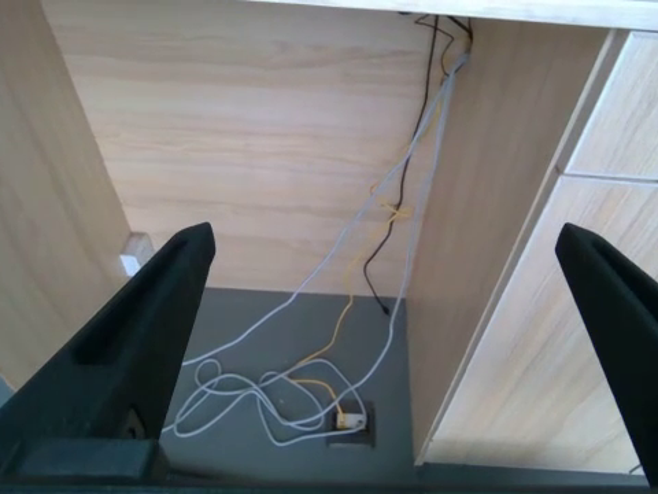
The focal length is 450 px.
Let me check the distance from pixel (x=26, y=277) to pixel (x=465, y=266). Use millimeters. Reply in plain English.
Answer: The distance is about 744mm.
Let me check the distance from pixel (x=225, y=54) to pixel (x=420, y=261). Use millimeters. Reply in plain English.
Answer: The distance is about 590mm.
Let me check the distance from pixel (x=177, y=177) to pixel (x=503, y=61). Use millimeters. Reply in plain English.
Answer: The distance is about 732mm.
Next: pixel (x=465, y=266) or pixel (x=321, y=76), which is closer to the camera? Reply in plain English.
Answer: That's pixel (x=465, y=266).
depth from camera for pixel (x=503, y=61)
Use millimeters. Reply in plain English.
Answer: Looks like 589mm.
